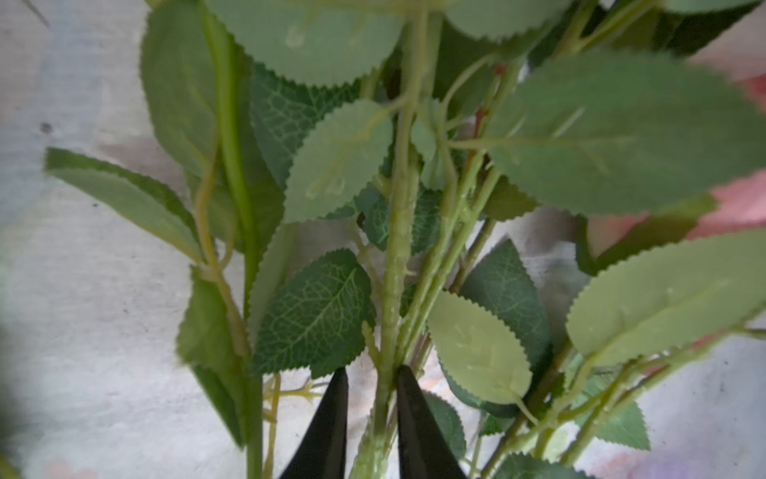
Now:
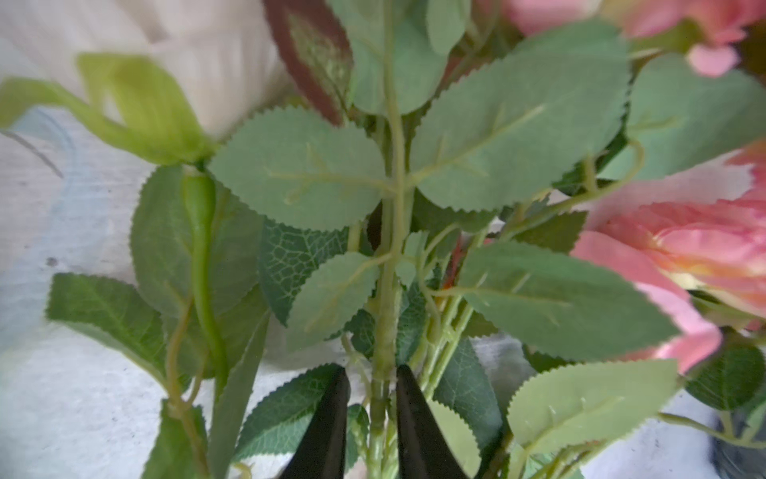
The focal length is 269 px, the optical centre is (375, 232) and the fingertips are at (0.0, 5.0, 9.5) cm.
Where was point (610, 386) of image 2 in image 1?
[709, 269]
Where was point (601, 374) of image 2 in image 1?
[699, 253]
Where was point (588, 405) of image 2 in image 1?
[676, 297]
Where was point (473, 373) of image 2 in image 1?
[519, 286]
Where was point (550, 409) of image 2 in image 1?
[622, 310]
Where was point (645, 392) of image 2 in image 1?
[756, 274]
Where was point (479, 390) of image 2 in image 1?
[525, 305]
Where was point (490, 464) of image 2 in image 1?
[538, 386]
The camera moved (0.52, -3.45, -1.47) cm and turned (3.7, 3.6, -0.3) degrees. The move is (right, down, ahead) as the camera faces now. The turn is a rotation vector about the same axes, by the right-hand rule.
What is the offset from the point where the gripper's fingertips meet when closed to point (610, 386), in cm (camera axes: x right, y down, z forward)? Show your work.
Same point in image 1: (709, 269)
Lens distortion: small
With the camera's turn undone = (709, 269) rotated by (-3.7, -3.6, 0.3) degrees = (672, 285)
Shift in y = 285 - 386 = -101 px
Pixels from centre = 285 - 232 = 53 px
Depth = (focal length * move down - pixels from centre * move ahead) / shift = (269 * (-3.45) - 53 * (-1.47)) / (-101) = (-928.05 - (-77.91)) / (-101) = -850.14 / (-101) = 8.4 cm
Right of the camera ~ 7.4 cm
Down from the camera ~ 4.6 cm
From the fingertips = (right, down, depth) - fingertips = (7.4, 4.6, 8.4) - (0.0, 5.0, 9.5) = (7.4, -0.4, -1.1) cm
If I closed now, would that point be between the fingertips? no
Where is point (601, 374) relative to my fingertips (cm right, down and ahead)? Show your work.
Same point in image 1: (699, 253)
Lens distortion: small
With the camera's turn undone = (699, 253) rotated by (-3.7, -3.6, 0.3) degrees = (662, 270)
Shift in y = 270 - 374 = -104 px
Pixels from centre = 270 - 232 = 38 px
Depth = (focal length * move down - pixels from centre * move ahead) / shift = (269 * (-3.45) - 38 * (-1.47)) / (-104) = (-928.05 - (-55.86)) / (-104) = -872.19 / (-104) = 8.4 cm
Right of the camera ~ 7.1 cm
Down from the camera ~ 4.2 cm
From the fingertips = (right, down, depth) - fingertips = (7.1, 4.2, 8.4) - (0.0, 5.0, 9.5) = (7.1, -0.8, -1.1) cm
If I closed now, would that point be between the fingertips? no
